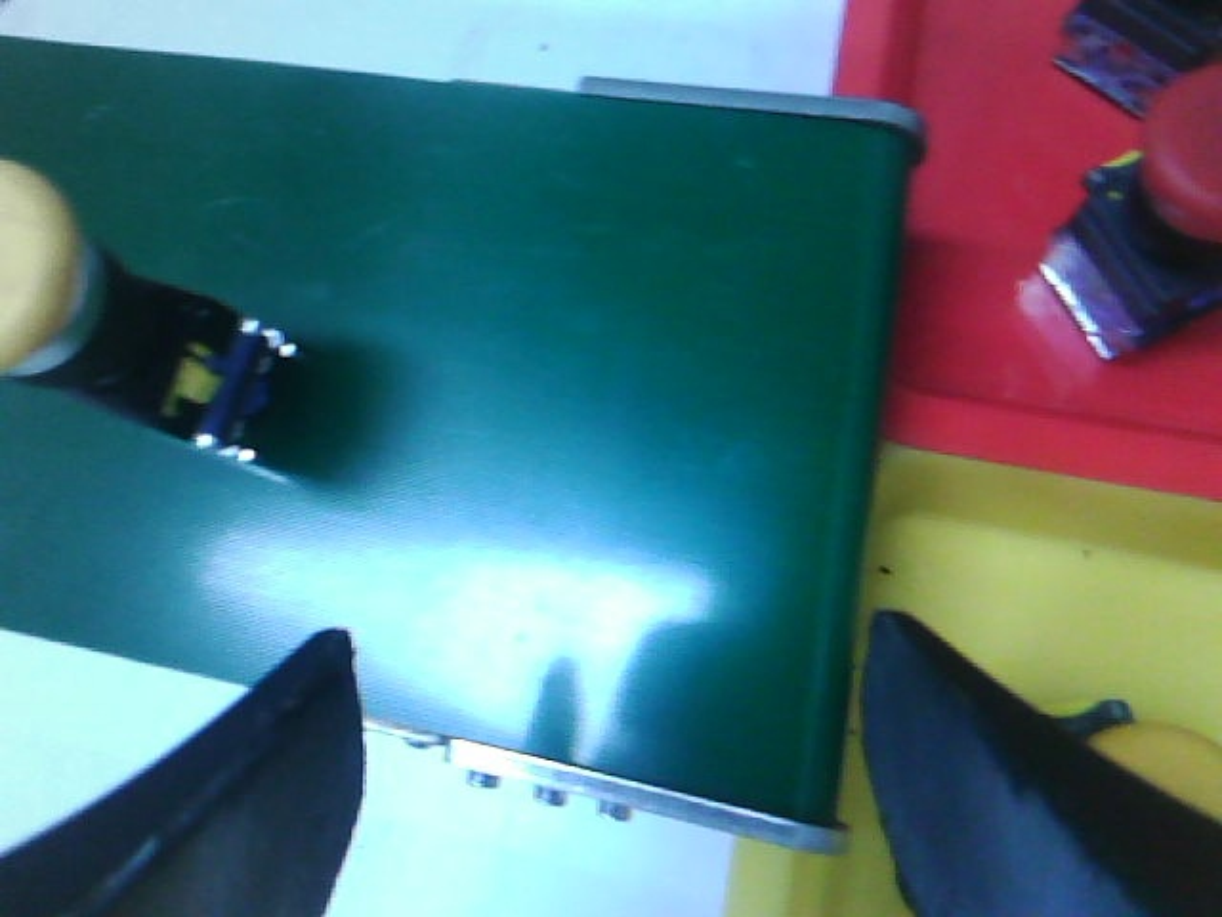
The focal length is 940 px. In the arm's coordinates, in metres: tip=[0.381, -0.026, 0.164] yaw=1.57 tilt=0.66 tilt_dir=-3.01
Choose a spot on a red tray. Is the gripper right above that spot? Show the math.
Red tray: at (999, 381)
Going straight down, the gripper lands at: (666, 703)
Gap right in the picture ≈ 0.091 m
Gap up in the picture ≈ 0.084 m
Picture right, in the arm's axes = (cos(yaw), sin(yaw)) = (cos(1.57), sin(1.57)) = (0.001, 1.000)
Picture up, in the arm's axes = (-sin(yaw), cos(yaw)) = (-1.000, 0.001)
Move = gap right × picture right + gap up × picture up = 0.091 × (0.001, 1.000) + 0.084 × (-1.000, 0.001) = (-0.084, 0.091) m
New position = tip + move = (0.381, -0.026) + (-0.084, 0.091) = (0.297, 0.065) m
Distance to move = √((-0.084)² + 0.091²) = 0.124 m
Lined up (within 0.02 m)? 0.124 ≥ 0.02, so no
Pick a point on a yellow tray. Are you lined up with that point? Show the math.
Yellow tray: at (1075, 587)
Going straight down, the gripper lands at: (666, 703)
Gap right in the picture ≈ 0.103 m
Gap up in the picture ≈ 0.027 m
Picture right, in the arm's axes = (cos(yaw), sin(yaw)) = (cos(1.57), sin(1.57)) = (0.001, 1.000)
Picture up, in the arm's axes = (-sin(yaw), cos(yaw)) = (-1.000, 0.001)
Move = gap right × picture right + gap up × picture up = 0.103 × (0.001, 1.000) + 0.027 × (-1.000, 0.001) = (-0.027, 0.103) m
New position = tip + move = (0.381, -0.026) + (-0.027, 0.103) = (0.354, 0.077) m
Distance to move = √((-0.027)² + 0.103²) = 0.106 m
Lined up (within 0.02 m)? 0.106 ≥ 0.02, so no
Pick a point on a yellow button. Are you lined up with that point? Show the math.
Yellow button: at (41, 237)
Going straight down, the gripper lands at: (666, 703)
Gap right in the picture ≈ -0.086 m
Gap up in the picture ≈ 0.067 m
Picture right, in the arm's axes = (cos(yaw), sin(yaw)) = (cos(1.57), sin(1.57)) = (0.001, 1.000)
Picture up, in the arm's axes = (-sin(yaw), cos(yaw)) = (-1.000, 0.001)
Move = gap right × picture right + gap up × picture up = -0.086 × (0.001, 1.000) + 0.067 × (-1.000, 0.001) = (-0.067, -0.086) m
New position = tip + move = (0.381, -0.026) + (-0.067, -0.086) = (0.314, -0.112) m
Distance to move = √((-0.067)² + (-0.086)²) = 0.109 m
Lined up (within 0.02 m)? 0.109 ≥ 0.02, so no
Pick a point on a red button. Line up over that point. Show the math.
Red button: at (1180, 167)
Going straight down, the gripper lands at: (666, 703)
Gap right in the picture ≈ 0.109 m
Gap up in the picture ≈ 0.102 m
Picture right, in the arm's axes = (cos(yaw), sin(yaw)) = (cos(1.57), sin(1.57)) = (0.001, 1.000)
Picture up, in the arm's axes = (-sin(yaw), cos(yaw)) = (-1.000, 0.001)
Move = gap right × picture right + gap up × picture up = 0.109 × (0.001, 1.000) + 0.102 × (-1.000, 0.001) = (-0.102, 0.109) m
New position = tip + move = (0.381, -0.026) + (-0.102, 0.109) = (0.279, 0.083) m
Distance to move = √((-0.102)² + 0.109²) = 0.149 m
Lined up already (within 0.02 m)? 0.149 ≥ 0.02, so no
